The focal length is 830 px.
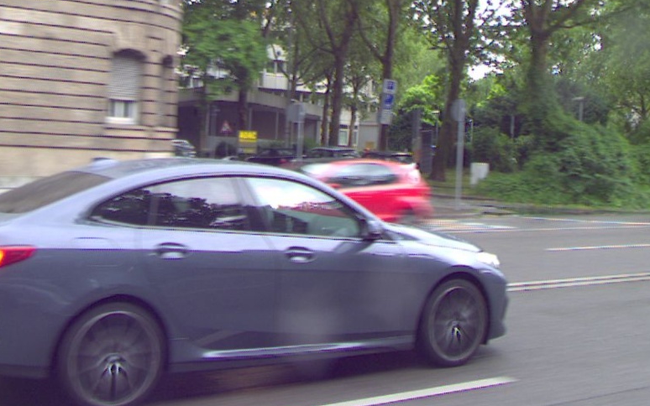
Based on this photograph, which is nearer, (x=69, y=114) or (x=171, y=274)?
(x=171, y=274)

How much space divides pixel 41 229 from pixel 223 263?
1.11 meters

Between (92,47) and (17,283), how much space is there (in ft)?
51.7

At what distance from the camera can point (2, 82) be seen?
17929 millimetres

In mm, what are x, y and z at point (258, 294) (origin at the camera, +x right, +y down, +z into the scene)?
(-433, 552, 5232)

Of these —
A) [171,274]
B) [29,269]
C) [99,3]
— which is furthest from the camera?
[99,3]

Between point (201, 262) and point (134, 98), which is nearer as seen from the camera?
point (201, 262)

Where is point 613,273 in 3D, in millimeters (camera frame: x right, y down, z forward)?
(3671, 860, 11159)

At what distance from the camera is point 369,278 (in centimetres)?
601

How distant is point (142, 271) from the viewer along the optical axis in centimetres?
473

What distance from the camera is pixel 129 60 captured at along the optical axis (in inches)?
789

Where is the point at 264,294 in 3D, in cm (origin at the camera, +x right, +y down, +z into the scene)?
(-40, 56, 527)

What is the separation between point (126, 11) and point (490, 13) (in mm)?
31349

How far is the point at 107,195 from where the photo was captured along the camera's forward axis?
4887mm

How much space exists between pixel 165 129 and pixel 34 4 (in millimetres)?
4535

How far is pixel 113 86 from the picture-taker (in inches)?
780

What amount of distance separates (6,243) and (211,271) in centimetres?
123

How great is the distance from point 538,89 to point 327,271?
2791 centimetres

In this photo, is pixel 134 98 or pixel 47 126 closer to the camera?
pixel 47 126

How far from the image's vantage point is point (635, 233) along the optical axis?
17.3 metres

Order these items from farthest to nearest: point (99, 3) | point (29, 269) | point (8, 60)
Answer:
point (99, 3)
point (8, 60)
point (29, 269)

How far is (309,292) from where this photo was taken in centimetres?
544

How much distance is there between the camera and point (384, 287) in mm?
5805
